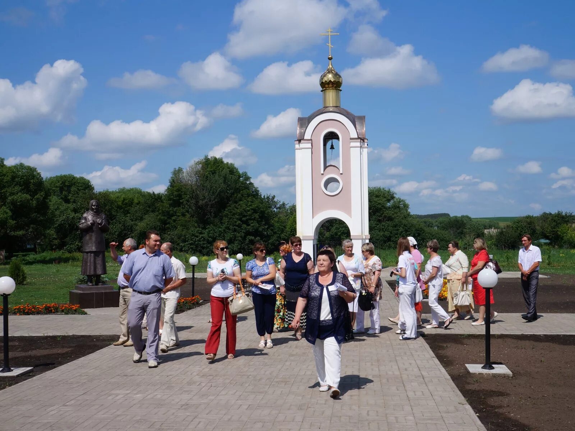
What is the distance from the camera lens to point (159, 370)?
27.9ft

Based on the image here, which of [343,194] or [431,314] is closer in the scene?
[431,314]

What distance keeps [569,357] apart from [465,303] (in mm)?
3237

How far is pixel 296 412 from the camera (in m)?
6.24

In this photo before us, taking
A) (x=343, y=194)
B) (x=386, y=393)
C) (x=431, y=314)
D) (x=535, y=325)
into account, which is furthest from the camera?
(x=343, y=194)

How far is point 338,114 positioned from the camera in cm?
2691

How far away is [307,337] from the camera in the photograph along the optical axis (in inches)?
273

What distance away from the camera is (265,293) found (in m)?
9.90

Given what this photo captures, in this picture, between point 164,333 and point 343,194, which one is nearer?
point 164,333

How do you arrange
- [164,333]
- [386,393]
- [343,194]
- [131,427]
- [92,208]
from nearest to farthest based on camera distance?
[131,427]
[386,393]
[164,333]
[92,208]
[343,194]

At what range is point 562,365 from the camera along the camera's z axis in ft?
28.2

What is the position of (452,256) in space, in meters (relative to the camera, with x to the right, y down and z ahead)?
(3.35, 0.84, 12.55)

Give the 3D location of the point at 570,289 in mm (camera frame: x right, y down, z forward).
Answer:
(9530, 2484, 20844)

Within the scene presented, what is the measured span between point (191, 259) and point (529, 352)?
10.4 m

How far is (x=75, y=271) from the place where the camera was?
36656 millimetres

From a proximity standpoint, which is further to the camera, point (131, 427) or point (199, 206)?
point (199, 206)

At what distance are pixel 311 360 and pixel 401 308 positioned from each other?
2467 mm

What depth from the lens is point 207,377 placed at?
8.00 meters

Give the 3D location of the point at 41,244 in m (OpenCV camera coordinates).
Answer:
(-29.76, 3.54, 74.88)

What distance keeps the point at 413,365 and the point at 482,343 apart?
229 cm

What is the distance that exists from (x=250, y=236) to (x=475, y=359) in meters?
53.3

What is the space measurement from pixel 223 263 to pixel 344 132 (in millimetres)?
18738

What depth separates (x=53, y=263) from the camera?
171ft
